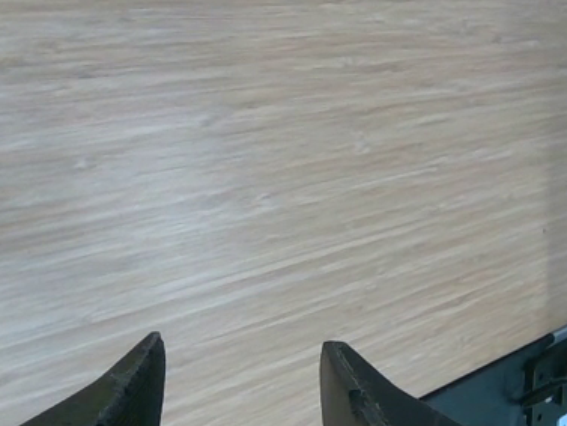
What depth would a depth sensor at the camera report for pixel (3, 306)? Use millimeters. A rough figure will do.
258
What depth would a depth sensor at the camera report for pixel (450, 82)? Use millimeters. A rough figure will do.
404
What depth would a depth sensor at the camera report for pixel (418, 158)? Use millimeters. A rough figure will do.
396
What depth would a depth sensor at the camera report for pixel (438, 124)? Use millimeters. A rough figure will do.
402
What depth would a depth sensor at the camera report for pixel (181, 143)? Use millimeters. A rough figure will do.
299
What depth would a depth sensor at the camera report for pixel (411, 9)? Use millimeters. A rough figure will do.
376
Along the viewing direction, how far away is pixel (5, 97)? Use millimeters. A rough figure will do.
250
